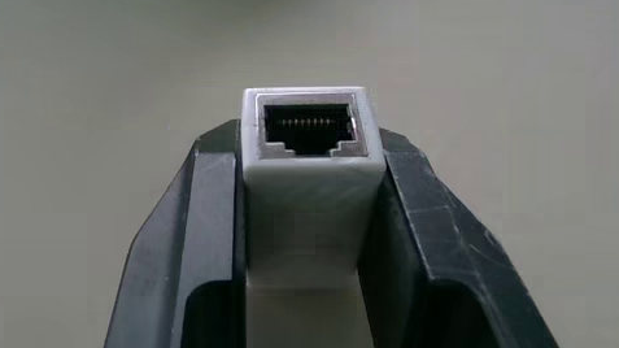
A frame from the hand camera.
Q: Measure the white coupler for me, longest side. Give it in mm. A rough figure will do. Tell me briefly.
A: Looks like 35 millimetres.
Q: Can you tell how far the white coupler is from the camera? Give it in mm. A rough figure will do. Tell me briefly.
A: Maybe 83 millimetres.
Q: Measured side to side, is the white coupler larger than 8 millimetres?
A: yes
